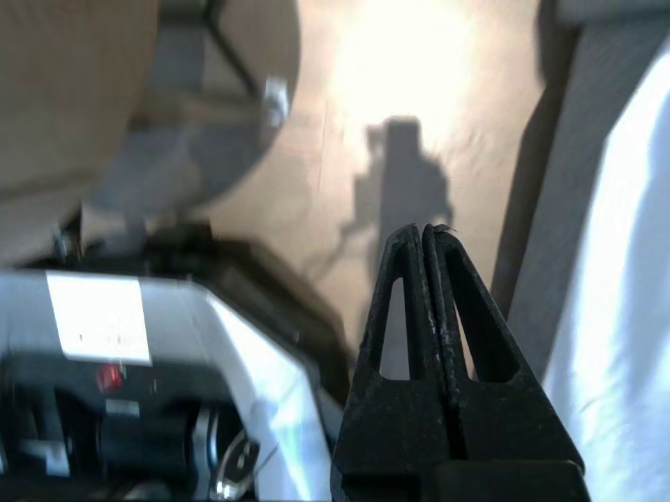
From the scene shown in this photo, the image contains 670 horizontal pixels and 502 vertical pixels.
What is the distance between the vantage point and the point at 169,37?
0.736 m

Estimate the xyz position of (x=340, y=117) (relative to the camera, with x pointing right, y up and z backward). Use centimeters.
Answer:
(1.0, 21.4, -71.6)

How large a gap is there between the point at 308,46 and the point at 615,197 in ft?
1.791

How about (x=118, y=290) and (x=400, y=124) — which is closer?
(x=118, y=290)

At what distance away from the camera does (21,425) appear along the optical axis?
2.336 ft

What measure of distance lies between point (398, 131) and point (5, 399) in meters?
0.696

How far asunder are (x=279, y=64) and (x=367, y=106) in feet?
0.507

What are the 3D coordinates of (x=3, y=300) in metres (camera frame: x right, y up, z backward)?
(-0.395, -0.059, -0.561)

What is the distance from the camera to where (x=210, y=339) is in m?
0.530

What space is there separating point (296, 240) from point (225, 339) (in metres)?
0.281

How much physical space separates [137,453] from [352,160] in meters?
0.568

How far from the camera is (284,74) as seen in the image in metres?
0.718

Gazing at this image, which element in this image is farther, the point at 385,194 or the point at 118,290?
the point at 385,194

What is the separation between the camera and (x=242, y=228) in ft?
2.581

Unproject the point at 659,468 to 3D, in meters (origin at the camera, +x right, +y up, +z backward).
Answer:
(0.195, -0.131, -0.251)

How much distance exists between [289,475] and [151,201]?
0.513 meters

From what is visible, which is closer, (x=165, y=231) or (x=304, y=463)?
(x=304, y=463)

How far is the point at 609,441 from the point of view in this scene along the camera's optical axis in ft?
0.981

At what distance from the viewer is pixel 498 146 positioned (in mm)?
676

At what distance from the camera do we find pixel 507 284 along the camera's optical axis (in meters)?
0.728

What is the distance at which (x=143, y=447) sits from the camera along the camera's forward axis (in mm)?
702
